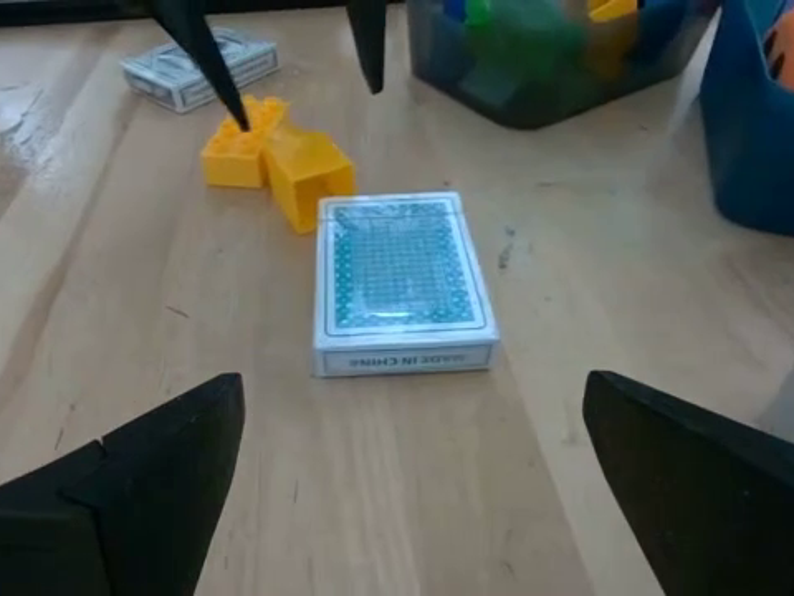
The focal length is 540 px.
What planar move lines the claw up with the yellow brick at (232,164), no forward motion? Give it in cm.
Go 7.9 centimetres to the left and 2.4 centimetres up.
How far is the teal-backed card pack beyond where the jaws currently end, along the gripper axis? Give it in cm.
It's 8.9 centimetres.
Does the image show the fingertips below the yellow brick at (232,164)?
Yes.
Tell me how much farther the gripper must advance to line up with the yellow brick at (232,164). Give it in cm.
Estimated 19.5 centimetres.
